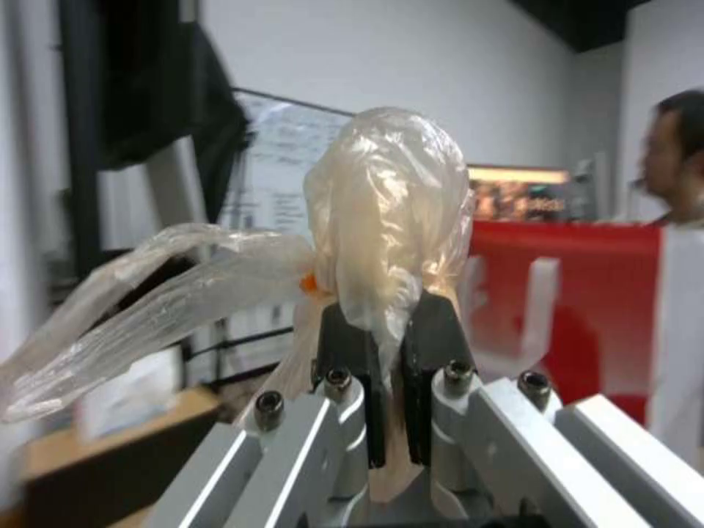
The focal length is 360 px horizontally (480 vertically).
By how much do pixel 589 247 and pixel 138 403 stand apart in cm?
57.9

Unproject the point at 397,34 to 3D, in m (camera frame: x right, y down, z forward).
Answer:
(0.471, -1.717, 3.451)

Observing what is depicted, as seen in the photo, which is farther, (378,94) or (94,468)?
(378,94)

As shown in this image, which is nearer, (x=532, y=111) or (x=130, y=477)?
(x=130, y=477)

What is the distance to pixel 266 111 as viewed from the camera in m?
2.563

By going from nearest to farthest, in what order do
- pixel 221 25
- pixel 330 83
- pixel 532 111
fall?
pixel 221 25, pixel 330 83, pixel 532 111

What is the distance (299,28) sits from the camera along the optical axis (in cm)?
277.3

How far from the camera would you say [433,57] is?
380.4 cm

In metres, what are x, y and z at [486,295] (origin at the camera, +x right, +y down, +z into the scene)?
(0.181, 0.026, 0.470)

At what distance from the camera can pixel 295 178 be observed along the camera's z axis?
9.000 ft

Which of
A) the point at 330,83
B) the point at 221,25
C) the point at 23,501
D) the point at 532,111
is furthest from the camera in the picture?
the point at 532,111

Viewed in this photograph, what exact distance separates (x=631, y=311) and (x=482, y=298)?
161 millimetres

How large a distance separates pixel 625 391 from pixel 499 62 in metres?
5.035

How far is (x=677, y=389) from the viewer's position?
39.0 cm

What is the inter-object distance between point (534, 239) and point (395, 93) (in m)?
3.353

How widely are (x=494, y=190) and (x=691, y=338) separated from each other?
50.37 inches

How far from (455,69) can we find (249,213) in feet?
9.240

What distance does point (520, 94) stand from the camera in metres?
4.995

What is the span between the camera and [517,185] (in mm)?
1596

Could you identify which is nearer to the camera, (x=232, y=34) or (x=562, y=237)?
(x=562, y=237)

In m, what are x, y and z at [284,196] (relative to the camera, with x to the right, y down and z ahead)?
(-0.491, -0.416, 2.699)

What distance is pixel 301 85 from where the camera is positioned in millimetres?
2834

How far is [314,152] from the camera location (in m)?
2.802
